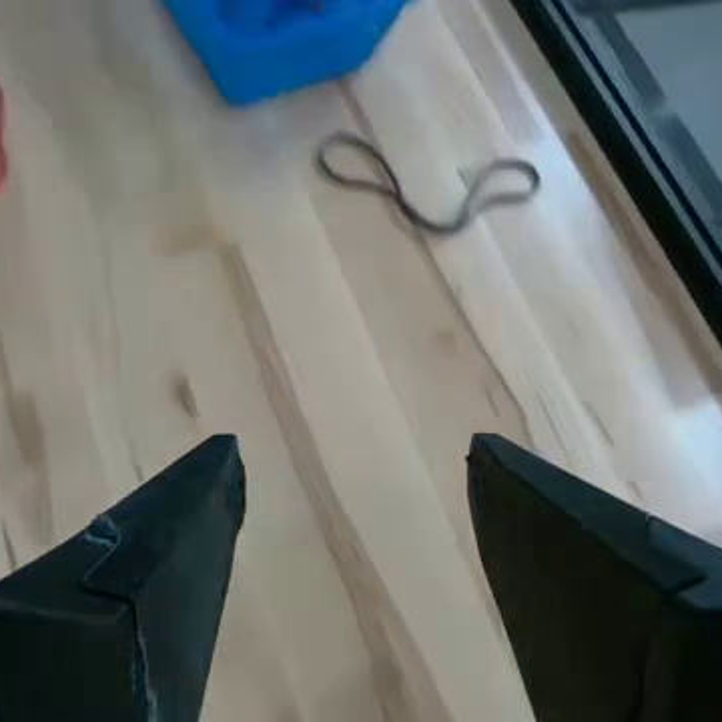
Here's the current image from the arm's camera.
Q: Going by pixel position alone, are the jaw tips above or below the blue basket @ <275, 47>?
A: In the photo, the jaw tips are below the blue basket @ <275, 47>.
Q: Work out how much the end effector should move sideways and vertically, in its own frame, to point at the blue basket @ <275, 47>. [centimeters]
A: Shift 2.5 centimeters left and 8.5 centimeters up.
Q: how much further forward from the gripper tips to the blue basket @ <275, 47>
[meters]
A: Looks like 0.246 meters.
